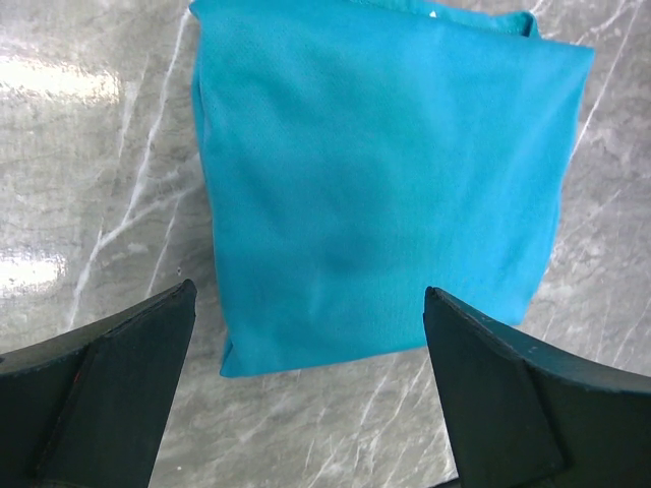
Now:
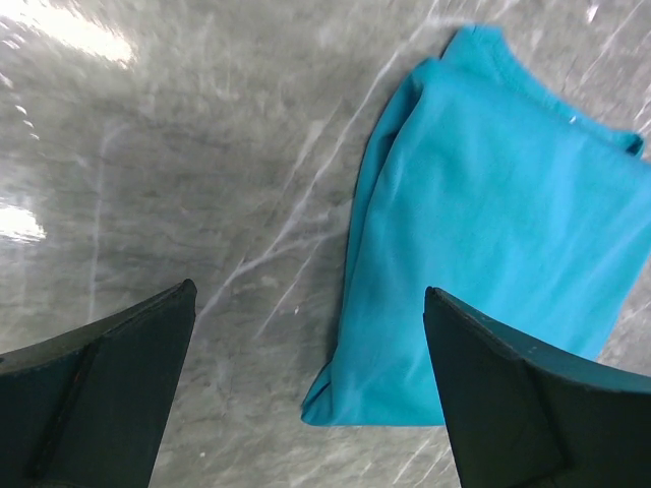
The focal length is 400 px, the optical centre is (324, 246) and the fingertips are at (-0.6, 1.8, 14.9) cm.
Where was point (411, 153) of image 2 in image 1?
[222, 88]
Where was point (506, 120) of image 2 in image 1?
[320, 29]
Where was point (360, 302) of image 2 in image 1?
[228, 248]
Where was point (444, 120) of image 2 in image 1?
[241, 46]
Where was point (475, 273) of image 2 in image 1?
[357, 196]
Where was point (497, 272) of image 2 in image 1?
[385, 189]
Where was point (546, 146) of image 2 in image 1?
[389, 47]
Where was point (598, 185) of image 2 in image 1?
[479, 75]
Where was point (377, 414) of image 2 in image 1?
[300, 357]
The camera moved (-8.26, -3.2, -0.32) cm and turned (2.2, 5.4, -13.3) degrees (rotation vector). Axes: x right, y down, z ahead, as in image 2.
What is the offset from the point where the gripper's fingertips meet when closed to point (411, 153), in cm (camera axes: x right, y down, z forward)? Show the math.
Match in image 1: (222, 88)
Lens distortion: small
With the camera's turn undone = (222, 88) rotated by (-2.2, -5.4, 13.3) degrees = (221, 78)
Disparity in x = 221 - 411 = -190 px
Pixels from centre = 221 - 324 = -103 px
Depth = (focal length * move right - pixels from centre * move ahead) / disparity = (400 * (-8.26) - (-103) * (-0.32)) / (-190) = (-3304 - 32.96) / (-190) = -3336.96 / (-190) = 17.6 cm
Right of the camera = (x - centre x) * depth / focal length = (411 - 324) * 17.6 / 400 = 3.8 cm
Down from the camera = (y - centre y) * depth / focal length = (153 - 246) * 17.6 / 400 = -4.1 cm
Offset = (right, down, depth) - fingertips = (3.8, -4.1, 17.6) - (-0.6, 1.8, 14.9) = (4.4, -5.9, 2.7) cm
Would closing now pinch that exact spot? no
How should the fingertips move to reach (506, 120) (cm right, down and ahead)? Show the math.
Match in image 1: (320, 29)
Lens distortion: small
With the camera's turn undone = (320, 29) rotated by (-2.2, -5.4, 13.3) degrees = (330, 49)
Disparity in x = 330 - 506 = -176 px
Pixels from centre = 330 - 324 = 6 px
Depth = (focal length * move right - pixels from centre * move ahead) / disparity = (400 * (-8.26) - 6 * (-0.32)) / (-176) = (-3304 - (-1.92)) / (-176) = -3302.08 / (-176) = 18.8 cm
Right of the camera ~ 8.7 cm
Down from the camera ~ -6.0 cm
Offset = (right, down, depth) - fingertips = (8.7, -6.0, 18.8) - (-0.6, 1.8, 14.9) = (9.3, -7.8, 3.9) cm
Would closing now pinch that exact spot? no
